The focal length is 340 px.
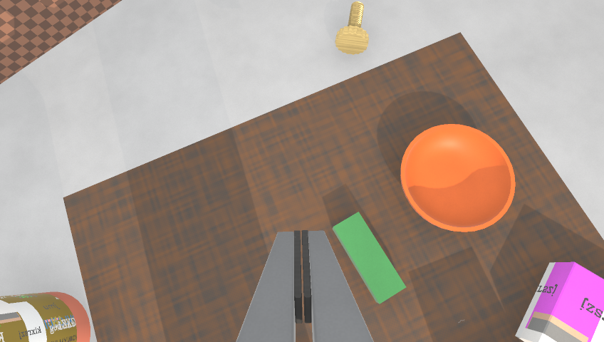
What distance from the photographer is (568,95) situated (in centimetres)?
28.9

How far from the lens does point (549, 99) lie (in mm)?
289

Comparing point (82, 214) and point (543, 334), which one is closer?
point (543, 334)

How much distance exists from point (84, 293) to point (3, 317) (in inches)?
2.69

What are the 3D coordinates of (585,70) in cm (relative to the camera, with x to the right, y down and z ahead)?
(24.8, -8.8, 29.5)

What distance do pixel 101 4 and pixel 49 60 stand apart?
0.210 metres

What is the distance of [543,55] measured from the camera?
0.300 m

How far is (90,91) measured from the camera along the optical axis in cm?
30.9

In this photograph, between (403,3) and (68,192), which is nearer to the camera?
(68,192)

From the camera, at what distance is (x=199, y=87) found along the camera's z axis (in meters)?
0.306

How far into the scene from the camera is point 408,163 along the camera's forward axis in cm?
26.5

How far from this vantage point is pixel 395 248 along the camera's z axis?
0.852ft

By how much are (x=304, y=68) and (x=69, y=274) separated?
0.847ft

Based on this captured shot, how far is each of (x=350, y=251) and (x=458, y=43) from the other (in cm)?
21.5

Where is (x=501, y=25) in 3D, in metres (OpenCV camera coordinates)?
(0.184, -0.134, 0.311)

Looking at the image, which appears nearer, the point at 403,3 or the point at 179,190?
the point at 179,190

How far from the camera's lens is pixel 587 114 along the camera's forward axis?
284 mm
